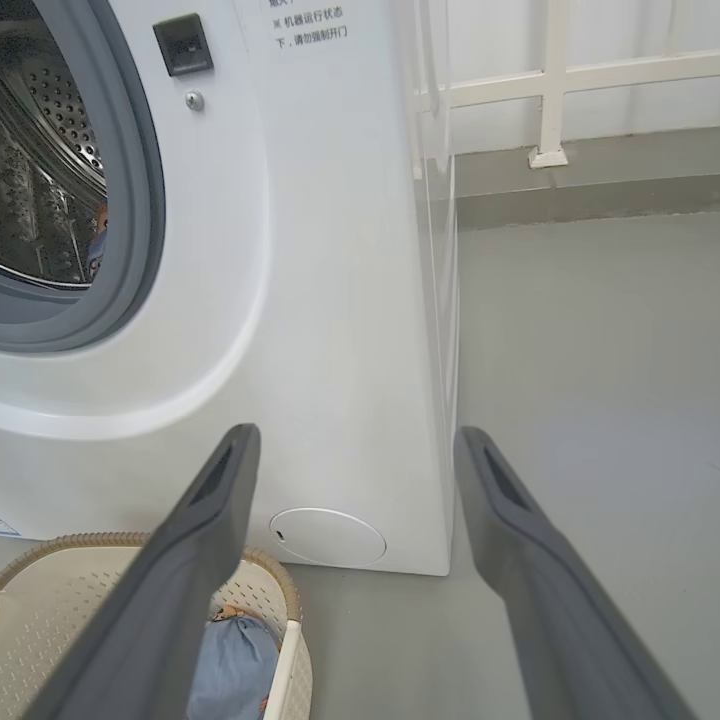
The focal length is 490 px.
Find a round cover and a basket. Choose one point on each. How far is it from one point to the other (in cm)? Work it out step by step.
Round cover: at (327, 535), depth ≈ 41.8 cm
Basket: at (42, 600), depth ≈ 41.6 cm
Offset in the image plane ≈ 25.3 cm
Depth offset = 41.8 - 41.6 = 0.2 cm
Total distance = √(offset in the image plane² + depth offset²) = √(25.3² + 0.2²) = 25.3 cm
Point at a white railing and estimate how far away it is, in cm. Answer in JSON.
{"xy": [552, 90], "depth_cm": 84.7}
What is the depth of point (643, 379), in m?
0.59
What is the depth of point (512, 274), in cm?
81.0
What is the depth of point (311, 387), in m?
0.30
